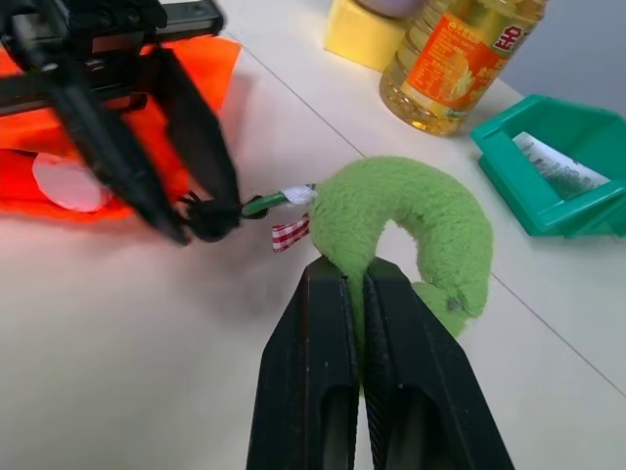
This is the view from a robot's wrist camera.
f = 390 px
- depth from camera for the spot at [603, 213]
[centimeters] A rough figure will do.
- about 30 centimeters
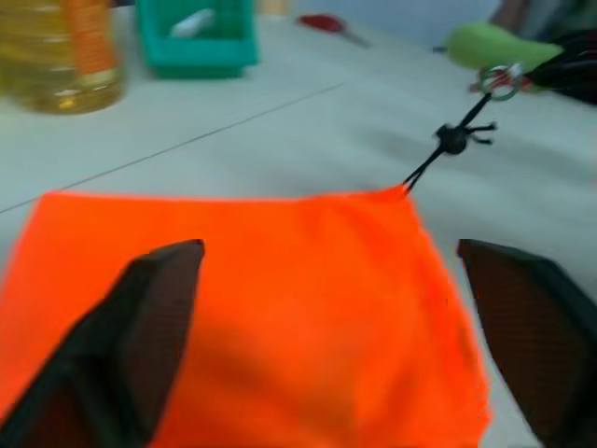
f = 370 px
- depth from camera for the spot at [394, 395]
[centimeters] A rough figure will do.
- about 16 centimeters
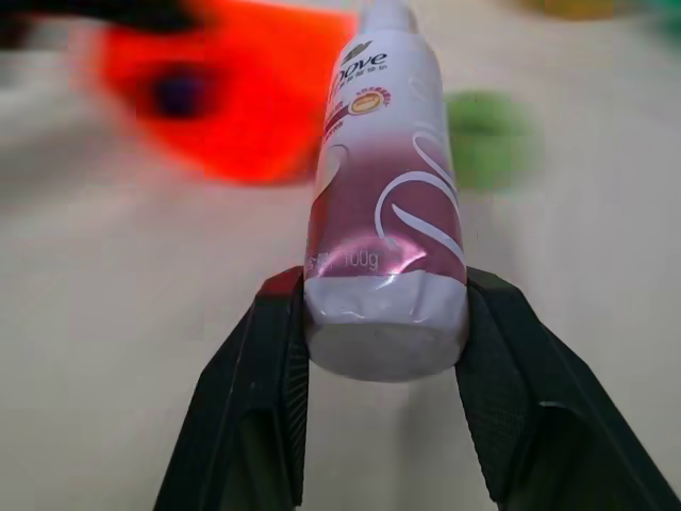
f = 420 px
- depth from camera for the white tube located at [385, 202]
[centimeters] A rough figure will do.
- about 9 centimeters
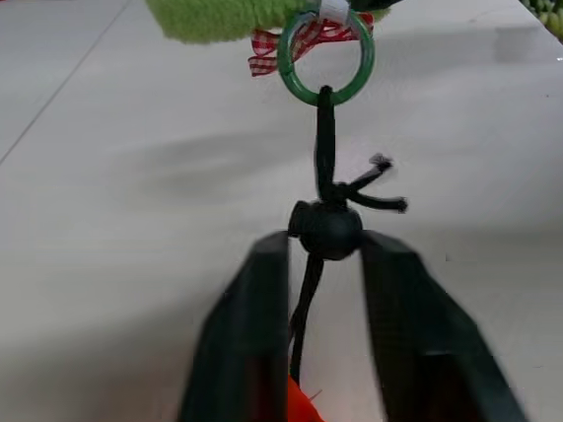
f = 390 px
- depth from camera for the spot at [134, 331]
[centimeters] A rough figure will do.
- about 14 centimeters
